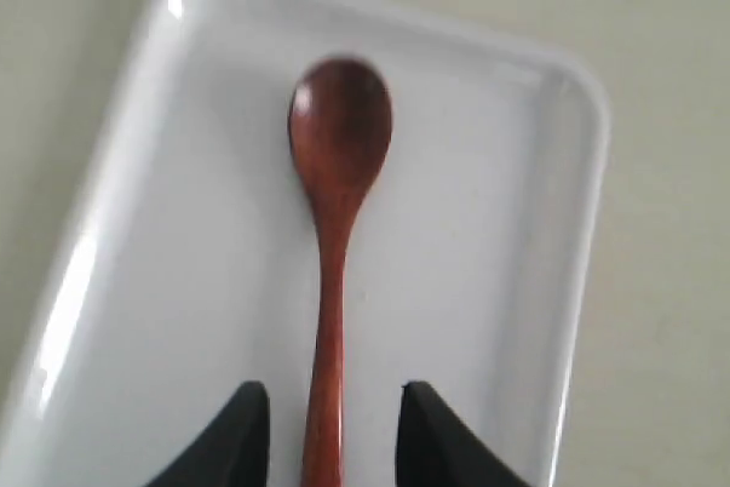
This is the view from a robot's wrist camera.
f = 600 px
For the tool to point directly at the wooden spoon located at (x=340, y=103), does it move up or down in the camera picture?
up
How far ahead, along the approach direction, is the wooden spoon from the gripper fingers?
14.2 cm
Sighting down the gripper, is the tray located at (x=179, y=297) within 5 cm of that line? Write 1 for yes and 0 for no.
0
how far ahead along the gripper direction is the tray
11.6 cm
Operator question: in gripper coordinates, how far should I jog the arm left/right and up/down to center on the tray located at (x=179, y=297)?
6.1 cm left, 2.2 cm down
